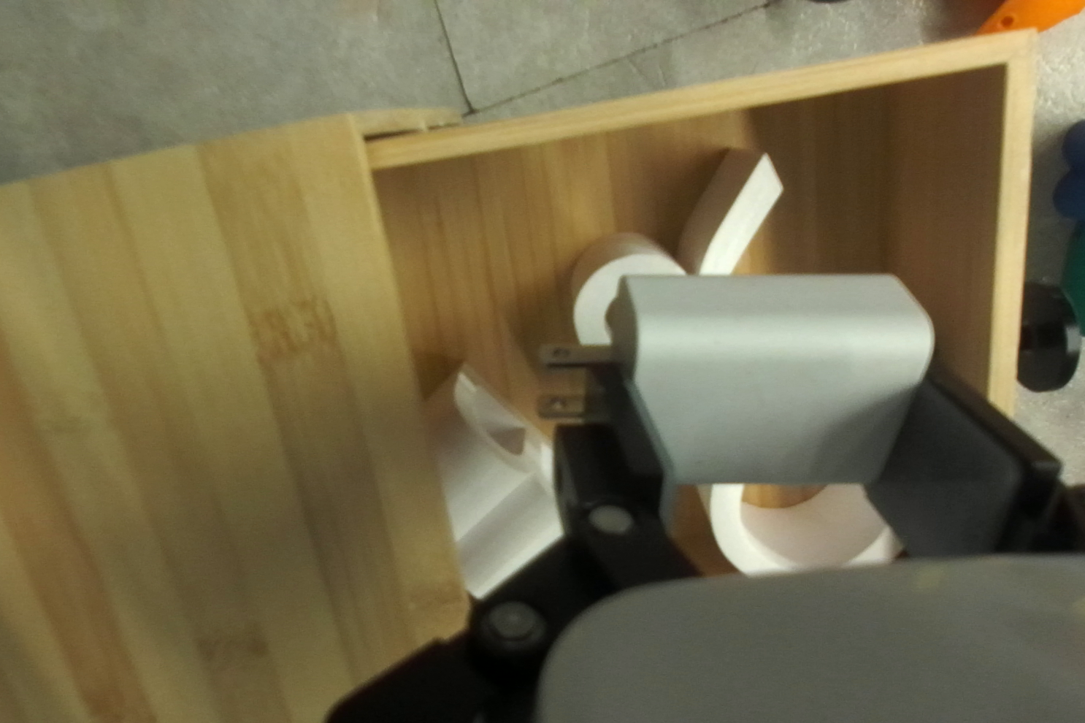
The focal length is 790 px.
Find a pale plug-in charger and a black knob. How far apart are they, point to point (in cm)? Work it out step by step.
Pale plug-in charger: at (792, 345), depth ≈ 13.4 cm
Black knob: at (1048, 336), depth ≈ 21.1 cm
Offset across the image ≈ 10.0 cm
Depth offset = 21.1 − 13.4 = 7.7 cm
Distance = √(offset across the image² + depth offset²) = √(10.0² + 7.7²) = 12.6 cm
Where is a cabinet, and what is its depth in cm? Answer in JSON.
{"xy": [120, 439], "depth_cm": 21.1}
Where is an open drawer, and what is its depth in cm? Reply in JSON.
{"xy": [720, 99], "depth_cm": 17.1}
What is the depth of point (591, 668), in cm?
7.5
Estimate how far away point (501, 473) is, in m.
0.237
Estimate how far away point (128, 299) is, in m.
0.197
